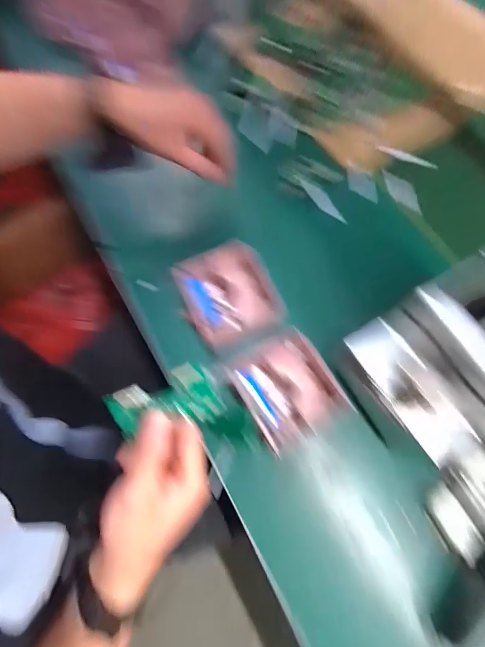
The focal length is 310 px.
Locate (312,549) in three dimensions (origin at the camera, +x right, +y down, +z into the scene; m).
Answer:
(0.093, 0.297, 0.414)

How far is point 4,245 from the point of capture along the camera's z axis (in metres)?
1.071

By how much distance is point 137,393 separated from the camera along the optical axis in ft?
0.845

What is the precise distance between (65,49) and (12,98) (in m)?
0.334

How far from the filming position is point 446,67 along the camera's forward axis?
890mm

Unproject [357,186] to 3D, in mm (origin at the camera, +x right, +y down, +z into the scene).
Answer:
(179, -215, 493)

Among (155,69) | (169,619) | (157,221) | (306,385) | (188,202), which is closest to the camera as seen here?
(306,385)

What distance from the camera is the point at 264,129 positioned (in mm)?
543

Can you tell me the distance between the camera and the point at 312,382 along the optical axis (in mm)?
376

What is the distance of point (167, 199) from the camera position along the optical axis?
0.455 meters

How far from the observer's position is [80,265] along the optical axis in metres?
1.092

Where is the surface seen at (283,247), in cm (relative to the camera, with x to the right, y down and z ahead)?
(7.7, -14.4, 59.5)

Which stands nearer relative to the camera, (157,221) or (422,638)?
(422,638)

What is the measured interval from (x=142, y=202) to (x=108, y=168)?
7.5 centimetres

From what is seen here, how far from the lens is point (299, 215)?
0.512 metres

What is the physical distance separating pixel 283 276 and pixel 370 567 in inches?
19.59

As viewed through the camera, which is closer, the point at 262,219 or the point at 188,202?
the point at 188,202

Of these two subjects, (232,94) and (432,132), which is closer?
(232,94)

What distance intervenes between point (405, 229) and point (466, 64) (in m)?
0.717

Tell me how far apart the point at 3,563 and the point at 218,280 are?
323 mm

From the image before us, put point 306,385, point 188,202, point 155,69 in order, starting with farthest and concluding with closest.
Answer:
1. point 155,69
2. point 188,202
3. point 306,385

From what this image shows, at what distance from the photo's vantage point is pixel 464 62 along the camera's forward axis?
877mm

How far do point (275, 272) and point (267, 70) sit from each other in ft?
1.243
